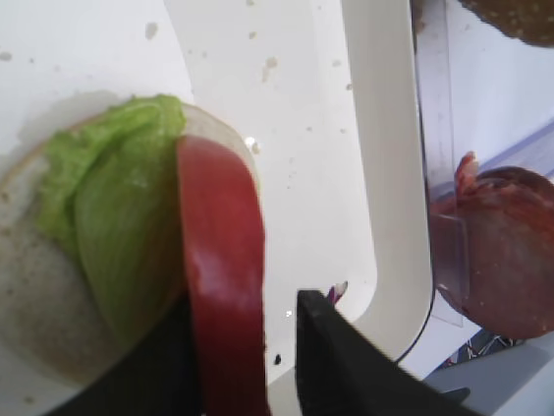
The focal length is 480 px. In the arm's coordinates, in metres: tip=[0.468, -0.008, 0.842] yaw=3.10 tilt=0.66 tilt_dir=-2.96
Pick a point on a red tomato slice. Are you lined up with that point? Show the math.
Red tomato slice: at (222, 220)
Going straight down, the gripper lands at: (160, 267)
Offset right in the image ≈ -0.016 m (measured parallel to the ground, though from here the point appears right of the landing spot)
Offset up in the image ≈ 0.031 m
Image right, in the arm's axes = (cos(yaw), sin(yaw)) = (cos(3.10), sin(3.10)) = (-0.999, 0.042)
Image up, in the arm's axes = (-sin(yaw), cos(yaw)) = (-0.042, -0.999)
Move = offset right × image right + offset up × image up = -0.016 × (-0.999, 0.042) + 0.031 × (-0.042, -0.999) = (0.015, -0.032) m
Target = tip + move = (0.468, -0.008) + (0.015, -0.032) = (0.483, -0.040) m
Distance to move = √(0.015² + (-0.032)²) = 0.035 m
Lined up (within 0.02 m)? 0.035 ≥ 0.02, so no
